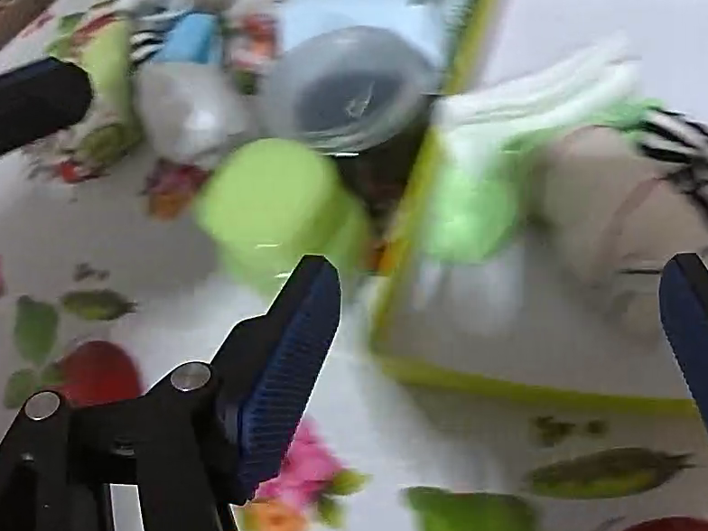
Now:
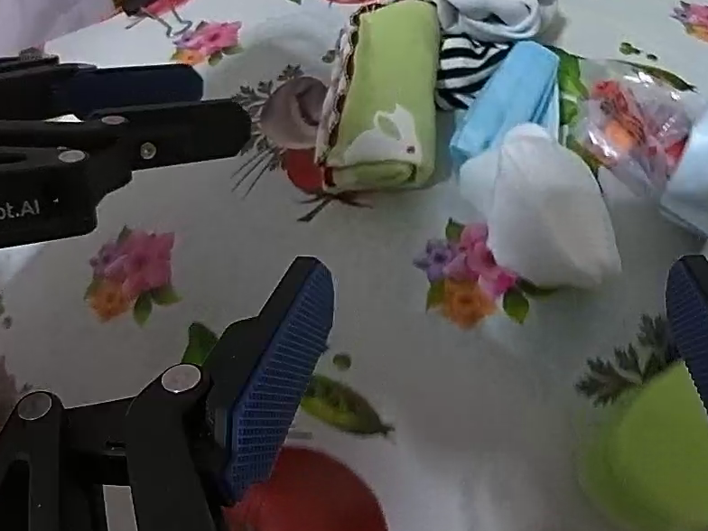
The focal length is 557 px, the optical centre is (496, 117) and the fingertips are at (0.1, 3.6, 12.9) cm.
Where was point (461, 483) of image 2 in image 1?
[185, 321]
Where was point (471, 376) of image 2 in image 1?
[178, 246]
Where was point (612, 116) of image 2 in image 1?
[254, 36]
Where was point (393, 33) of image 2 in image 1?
[98, 50]
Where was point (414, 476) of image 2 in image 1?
[158, 331]
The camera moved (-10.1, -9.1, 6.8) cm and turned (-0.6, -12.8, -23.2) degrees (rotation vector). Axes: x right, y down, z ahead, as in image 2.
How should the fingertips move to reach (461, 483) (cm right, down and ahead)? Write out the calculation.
Same point in image 1: (185, 321)
Lens distortion: too large to triangulate
Depth by eye ~ 16.3 cm
Right of the camera ~ -1.2 cm
Down from the camera ~ 12.7 cm
Offset = (right, down, depth) - fingertips = (-1.2, 12.7, 16.3) - (0.1, 3.6, 12.9) = (-1.3, 9.1, 3.4) cm
Between the fingers? no
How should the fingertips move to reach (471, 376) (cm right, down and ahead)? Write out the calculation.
Same point in image 1: (178, 246)
Lens distortion: too large to triangulate
Depth by eye ~ 19.3 cm
Right of the camera ~ -0.9 cm
Down from the camera ~ 9.7 cm
Offset = (right, down, depth) - fingertips = (-0.9, 9.7, 19.3) - (0.1, 3.6, 12.9) = (-1.0, 6.1, 6.4) cm
Between the fingers? no
